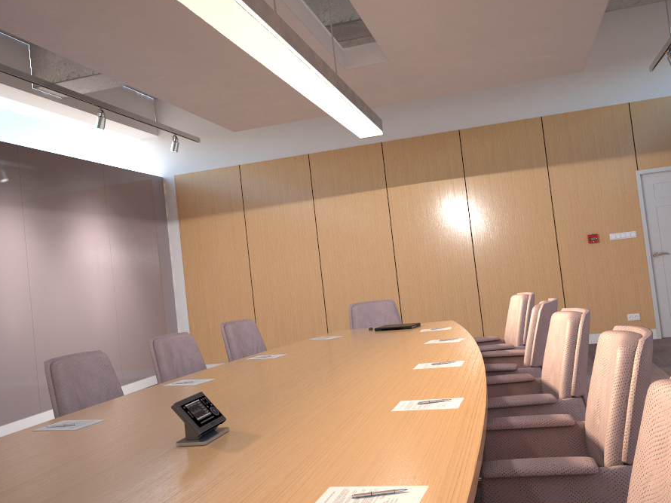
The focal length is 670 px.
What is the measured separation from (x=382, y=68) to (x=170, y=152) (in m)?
5.08

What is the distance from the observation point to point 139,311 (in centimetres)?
926

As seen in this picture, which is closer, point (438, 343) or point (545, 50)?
point (438, 343)

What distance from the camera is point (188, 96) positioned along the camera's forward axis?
6.36 metres

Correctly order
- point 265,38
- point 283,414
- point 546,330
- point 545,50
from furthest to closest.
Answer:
point 545,50 → point 546,330 → point 265,38 → point 283,414

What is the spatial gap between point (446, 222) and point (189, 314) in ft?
13.4

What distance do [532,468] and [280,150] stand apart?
27.0 ft

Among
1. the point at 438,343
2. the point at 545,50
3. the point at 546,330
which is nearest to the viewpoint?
the point at 546,330

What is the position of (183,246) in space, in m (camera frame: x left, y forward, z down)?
(2.31, 10.19, -0.08)

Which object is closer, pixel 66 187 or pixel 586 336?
pixel 586 336

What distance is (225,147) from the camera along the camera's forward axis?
10027 mm

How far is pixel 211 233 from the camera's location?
1007 cm

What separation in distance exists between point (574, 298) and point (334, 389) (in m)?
6.62

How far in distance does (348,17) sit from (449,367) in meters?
4.60

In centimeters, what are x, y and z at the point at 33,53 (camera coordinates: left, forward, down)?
(346, 766, -227)

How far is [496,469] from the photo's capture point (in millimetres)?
1972

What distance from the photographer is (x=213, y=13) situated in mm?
2830

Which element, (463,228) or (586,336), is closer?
(586,336)

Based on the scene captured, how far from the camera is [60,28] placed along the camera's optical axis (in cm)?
449

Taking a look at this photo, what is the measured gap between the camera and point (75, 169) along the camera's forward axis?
824 cm

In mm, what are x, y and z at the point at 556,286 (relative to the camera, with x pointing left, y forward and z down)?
(-2906, 8770, 460)

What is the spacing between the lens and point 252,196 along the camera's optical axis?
9.90 m

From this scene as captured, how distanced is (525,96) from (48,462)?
8.08 meters
